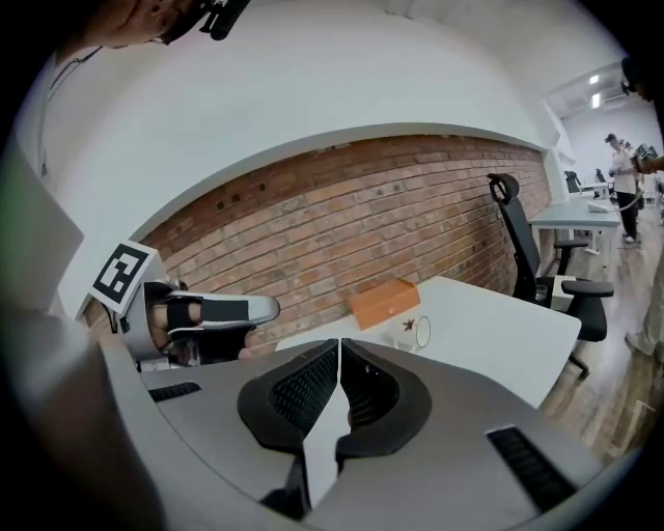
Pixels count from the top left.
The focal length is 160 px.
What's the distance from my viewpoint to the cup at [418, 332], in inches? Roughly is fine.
13 inches

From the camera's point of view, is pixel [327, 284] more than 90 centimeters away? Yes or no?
no

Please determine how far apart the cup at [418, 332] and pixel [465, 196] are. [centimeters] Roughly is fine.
81 centimeters

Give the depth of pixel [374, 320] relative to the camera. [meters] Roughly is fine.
0.52 meters

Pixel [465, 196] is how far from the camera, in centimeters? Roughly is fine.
68 centimeters

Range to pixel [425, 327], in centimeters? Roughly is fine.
36 centimeters

